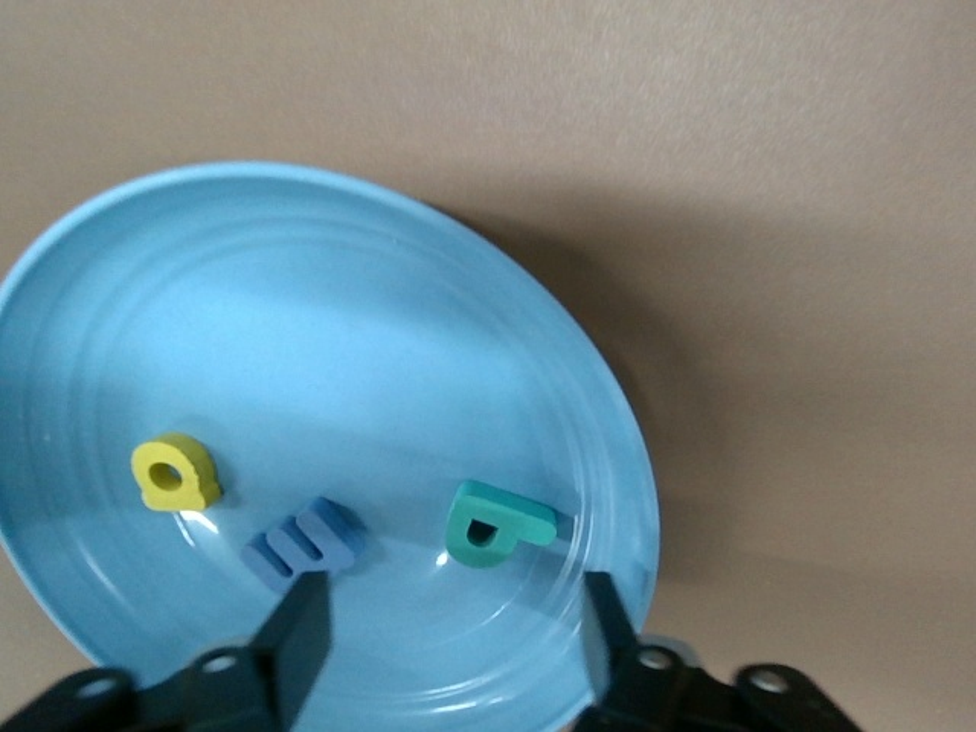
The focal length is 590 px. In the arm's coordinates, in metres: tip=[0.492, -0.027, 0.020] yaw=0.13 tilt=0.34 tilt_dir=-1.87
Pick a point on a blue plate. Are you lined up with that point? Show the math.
Blue plate: pixel (357, 354)
Going straight down, the gripper lands at: (467, 551)
Gap right in the image ≈ -0.031 m
Gap up in the image ≈ 0.061 m
Image right, in the arm's axes = (cos(yaw), sin(yaw)) = (cos(0.13), sin(0.13)) = (0.992, 0.130)
Image up, in the arm's axes = (-sin(yaw), cos(yaw)) = (-0.130, 0.992)
Move = gap right × image right + gap up × image up = -0.031 × (0.992, 0.130) + 0.061 × (-0.130, 0.992) = (-0.039, 0.056) m
Target = tip + move = (0.492, -0.027) + (-0.039, 0.056) = (0.453, 0.029) m
Length of the move = √((-0.039)² + 0.056²) = 0.068 m
Lined up (within 0.02 m)? 0.068 ≥ 0.02, so no
